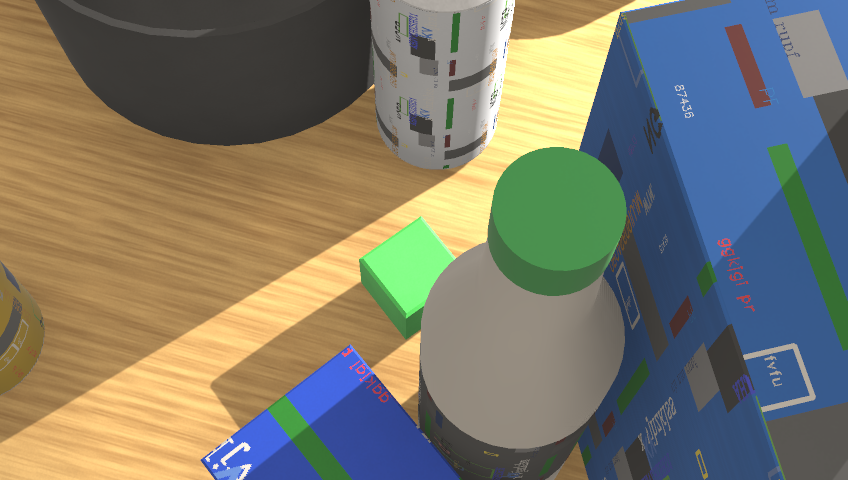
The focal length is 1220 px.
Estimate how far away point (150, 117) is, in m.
0.518
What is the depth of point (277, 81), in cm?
48.5
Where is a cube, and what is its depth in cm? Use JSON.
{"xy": [405, 273], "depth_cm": 47.9}
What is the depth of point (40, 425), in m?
0.486
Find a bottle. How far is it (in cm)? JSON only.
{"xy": [526, 323], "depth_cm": 30.3}
